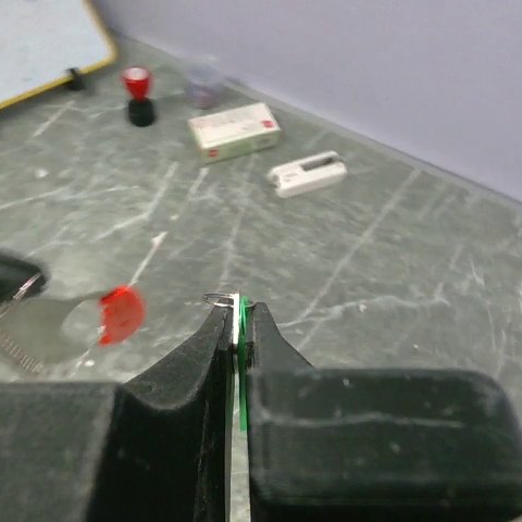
Given the small red-and-black cylinder, is the smaller white block at (307, 174) down or up from it in the picture?
=> Down.
The small red-and-black cylinder doesn't move. Which way, right or left, does the smaller white block at (307, 174) need to travel in the image to reach it?
=> Left.
where is the white rectangular box at (235, 131) relative to the smaller white block at (307, 174) in camera left/right, up/down, forward/back terms?
=> 3.8 inches to the left, 2.3 inches up, 0.2 inches forward.
